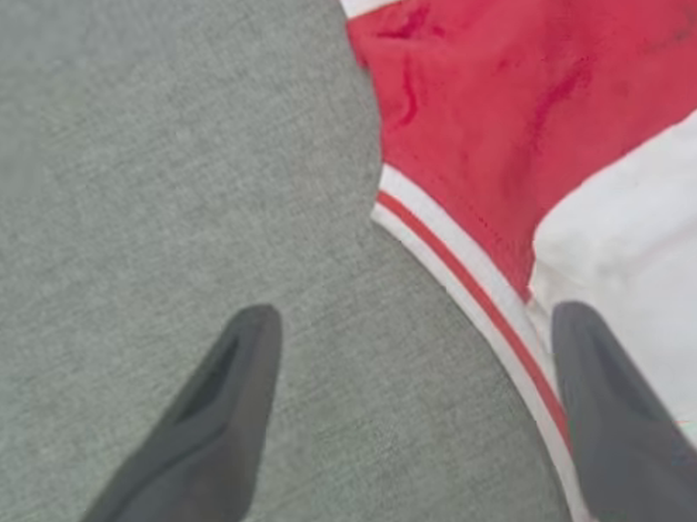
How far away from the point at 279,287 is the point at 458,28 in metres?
0.096

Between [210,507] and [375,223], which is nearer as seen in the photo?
[210,507]

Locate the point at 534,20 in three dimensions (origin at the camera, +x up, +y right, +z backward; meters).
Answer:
(0.075, 0.058, -0.207)

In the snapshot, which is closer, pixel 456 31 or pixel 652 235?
pixel 652 235

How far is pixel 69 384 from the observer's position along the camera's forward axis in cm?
20.6

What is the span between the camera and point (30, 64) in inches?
9.83

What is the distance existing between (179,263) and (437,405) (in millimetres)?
87

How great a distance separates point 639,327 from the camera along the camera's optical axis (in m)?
0.172

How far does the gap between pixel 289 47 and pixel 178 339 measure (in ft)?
0.327

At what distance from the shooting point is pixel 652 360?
0.169 meters

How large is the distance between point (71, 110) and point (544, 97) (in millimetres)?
153

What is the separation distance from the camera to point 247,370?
0.093 metres

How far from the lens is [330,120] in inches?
8.52

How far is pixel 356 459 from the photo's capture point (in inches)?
7.27

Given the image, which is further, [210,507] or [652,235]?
[652,235]

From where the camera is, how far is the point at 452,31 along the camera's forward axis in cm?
20.9

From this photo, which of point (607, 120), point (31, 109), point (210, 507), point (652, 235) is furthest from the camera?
point (31, 109)

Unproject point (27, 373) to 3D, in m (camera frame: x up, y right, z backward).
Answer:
(-0.033, -0.092, -0.210)

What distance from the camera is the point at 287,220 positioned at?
0.209 m

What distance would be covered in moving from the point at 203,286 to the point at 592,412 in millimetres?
147

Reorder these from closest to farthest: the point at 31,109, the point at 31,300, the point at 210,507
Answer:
the point at 210,507, the point at 31,300, the point at 31,109

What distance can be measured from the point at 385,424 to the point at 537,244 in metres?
0.064

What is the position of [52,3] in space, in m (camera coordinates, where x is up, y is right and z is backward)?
(0.091, -0.103, -0.258)
